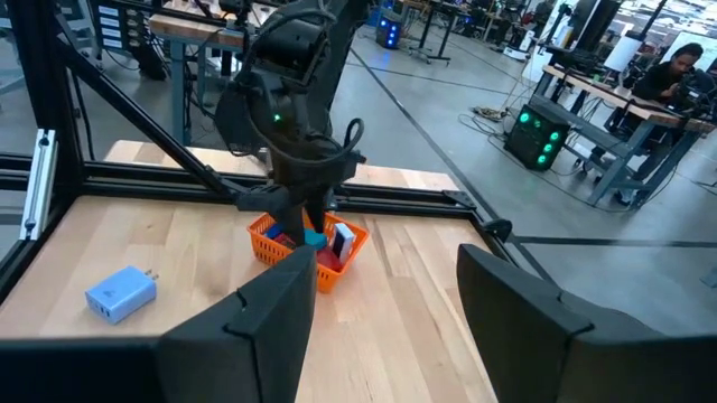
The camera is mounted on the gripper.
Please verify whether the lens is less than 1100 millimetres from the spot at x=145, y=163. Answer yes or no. yes
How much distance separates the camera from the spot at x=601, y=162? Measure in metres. 3.215 metres
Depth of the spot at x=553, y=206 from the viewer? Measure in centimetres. 288.9 centimetres
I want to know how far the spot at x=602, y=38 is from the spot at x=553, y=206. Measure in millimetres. 1892 millimetres
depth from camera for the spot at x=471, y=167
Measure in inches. 123.8 inches
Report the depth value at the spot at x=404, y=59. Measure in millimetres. 5765 millimetres
